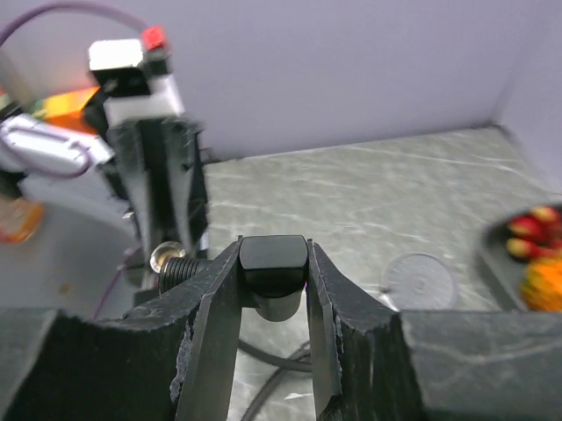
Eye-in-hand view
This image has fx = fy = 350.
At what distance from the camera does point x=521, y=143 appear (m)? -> Looking through the camera, point x=521, y=143 is about 0.807 meters away.
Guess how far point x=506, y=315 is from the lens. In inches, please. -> The distance between the lens and point x=506, y=315 is 1.3 inches.
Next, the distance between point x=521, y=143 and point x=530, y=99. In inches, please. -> Point x=530, y=99 lies at a distance from point x=521, y=143 of about 4.0 inches.
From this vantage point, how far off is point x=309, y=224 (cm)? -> The depth of point x=309, y=224 is 68.2 centimeters.
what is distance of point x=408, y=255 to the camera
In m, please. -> The depth of point x=408, y=255 is 0.610 meters.
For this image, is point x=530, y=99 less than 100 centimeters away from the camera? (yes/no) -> Yes
